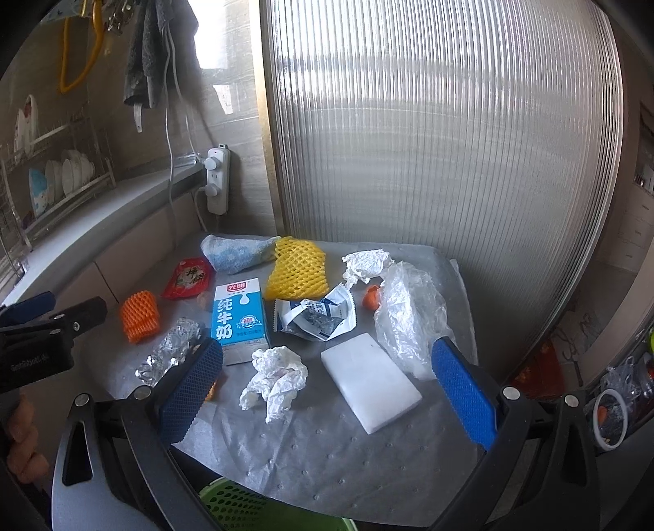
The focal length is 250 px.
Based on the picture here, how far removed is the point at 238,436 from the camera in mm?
199

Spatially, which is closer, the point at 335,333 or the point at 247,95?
the point at 335,333

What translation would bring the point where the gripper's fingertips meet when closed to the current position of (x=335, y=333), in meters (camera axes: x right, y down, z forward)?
(0.009, 0.037, 0.149)

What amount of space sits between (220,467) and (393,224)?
1.603ft

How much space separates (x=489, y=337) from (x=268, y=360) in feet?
2.058

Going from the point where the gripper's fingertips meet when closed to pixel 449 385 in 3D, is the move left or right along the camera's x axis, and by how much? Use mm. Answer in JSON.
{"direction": "right", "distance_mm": 49}

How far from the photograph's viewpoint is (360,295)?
1.154ft

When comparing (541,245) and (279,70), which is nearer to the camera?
(279,70)

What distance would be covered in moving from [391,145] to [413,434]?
0.430 m

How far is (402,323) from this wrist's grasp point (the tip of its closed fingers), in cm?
11.2

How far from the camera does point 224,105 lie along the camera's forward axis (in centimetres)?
42.5

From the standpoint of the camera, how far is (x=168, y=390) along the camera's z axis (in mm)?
64

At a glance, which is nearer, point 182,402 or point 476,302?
point 182,402

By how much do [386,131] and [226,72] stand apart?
35.6 cm

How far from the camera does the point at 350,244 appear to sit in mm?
457

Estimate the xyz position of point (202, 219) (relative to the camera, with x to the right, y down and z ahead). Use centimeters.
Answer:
(-31.0, -12.4, 57.0)

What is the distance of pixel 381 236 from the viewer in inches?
20.31

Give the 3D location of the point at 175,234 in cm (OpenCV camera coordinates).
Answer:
(-34.1, -7.9, 49.3)

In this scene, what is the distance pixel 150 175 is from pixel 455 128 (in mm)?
720

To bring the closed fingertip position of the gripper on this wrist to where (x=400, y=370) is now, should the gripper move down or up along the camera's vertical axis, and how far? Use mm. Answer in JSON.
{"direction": "down", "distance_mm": 65}

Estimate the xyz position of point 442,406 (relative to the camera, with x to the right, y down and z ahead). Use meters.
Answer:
(0.118, 0.140, 0.210)

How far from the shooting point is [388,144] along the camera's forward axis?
15.72 inches

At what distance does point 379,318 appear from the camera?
0.832ft

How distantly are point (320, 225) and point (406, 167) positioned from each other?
221mm

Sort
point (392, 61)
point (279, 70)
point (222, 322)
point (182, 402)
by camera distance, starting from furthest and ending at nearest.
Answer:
point (279, 70)
point (392, 61)
point (222, 322)
point (182, 402)

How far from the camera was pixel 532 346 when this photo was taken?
1.780 feet

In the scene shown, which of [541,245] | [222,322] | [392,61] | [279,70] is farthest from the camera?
[541,245]
